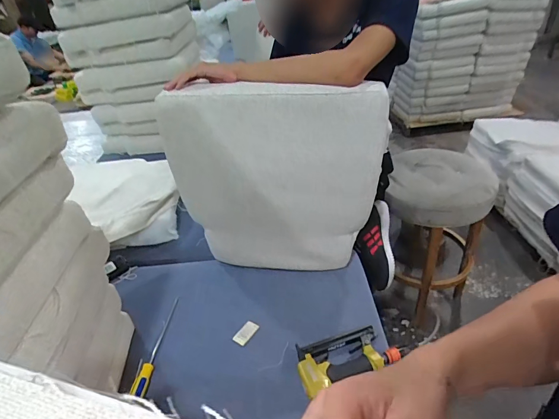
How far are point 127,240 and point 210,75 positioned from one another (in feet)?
1.829

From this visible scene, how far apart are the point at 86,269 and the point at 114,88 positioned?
1.272 meters

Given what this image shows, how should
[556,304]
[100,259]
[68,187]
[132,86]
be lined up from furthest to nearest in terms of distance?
1. [132,86]
2. [100,259]
3. [68,187]
4. [556,304]

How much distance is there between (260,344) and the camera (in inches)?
32.09

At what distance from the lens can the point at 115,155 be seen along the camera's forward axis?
1718 mm

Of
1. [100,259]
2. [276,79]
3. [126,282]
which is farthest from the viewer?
[126,282]

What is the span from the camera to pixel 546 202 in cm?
188.7

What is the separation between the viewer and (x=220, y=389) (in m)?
0.728

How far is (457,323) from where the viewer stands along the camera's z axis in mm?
1629

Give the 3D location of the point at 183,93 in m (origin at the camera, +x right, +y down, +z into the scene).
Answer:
(-0.214, -0.258, 0.785)

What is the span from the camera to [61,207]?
0.562 metres

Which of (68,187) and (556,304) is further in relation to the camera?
(68,187)

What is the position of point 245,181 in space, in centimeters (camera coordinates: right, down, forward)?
(-8.0, -6.5, 83.2)

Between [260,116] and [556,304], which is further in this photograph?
[260,116]

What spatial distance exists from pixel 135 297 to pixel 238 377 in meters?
0.368

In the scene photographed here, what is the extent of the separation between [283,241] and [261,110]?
338 mm

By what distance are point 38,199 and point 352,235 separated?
0.664 meters

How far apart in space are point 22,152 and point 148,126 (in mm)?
1283

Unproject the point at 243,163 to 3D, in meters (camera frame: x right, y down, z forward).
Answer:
(-0.082, -0.105, 0.809)

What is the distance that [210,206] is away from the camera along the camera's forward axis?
872mm

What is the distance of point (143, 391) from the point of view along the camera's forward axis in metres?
0.717

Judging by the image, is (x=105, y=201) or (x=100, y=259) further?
(x=105, y=201)

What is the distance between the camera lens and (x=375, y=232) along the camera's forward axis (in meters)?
1.034
